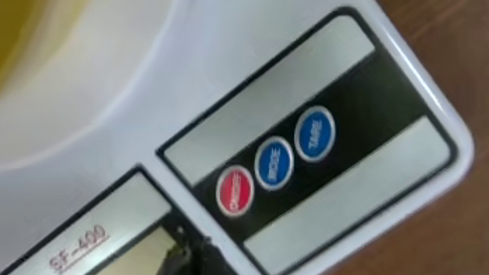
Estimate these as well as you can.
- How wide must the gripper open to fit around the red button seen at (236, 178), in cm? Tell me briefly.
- 1.0 cm, roughly.
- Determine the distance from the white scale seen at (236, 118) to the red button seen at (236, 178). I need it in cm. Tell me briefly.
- Roughly 1.8 cm in a straight line.
